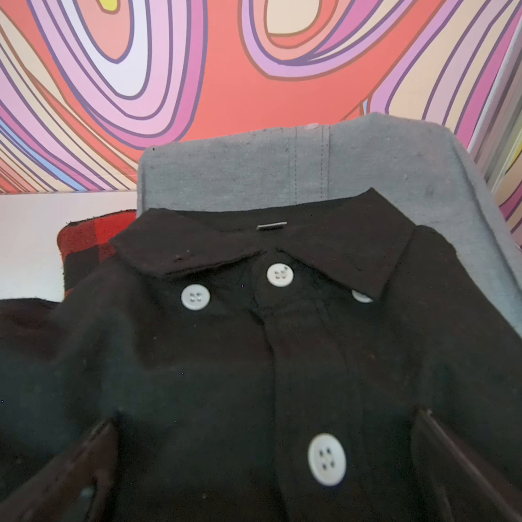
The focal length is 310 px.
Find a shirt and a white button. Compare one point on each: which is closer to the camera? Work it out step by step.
Shirt: at (259, 347), depth ≈ 11.5 cm
White button: at (327, 457), depth ≈ 9.1 cm
Compare the depths: 9.1 < 11.5
Closer: white button
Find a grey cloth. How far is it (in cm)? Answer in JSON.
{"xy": [281, 167], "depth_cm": 22.9}
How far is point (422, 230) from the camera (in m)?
0.175
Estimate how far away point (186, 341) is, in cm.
11.8
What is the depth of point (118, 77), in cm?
36.8
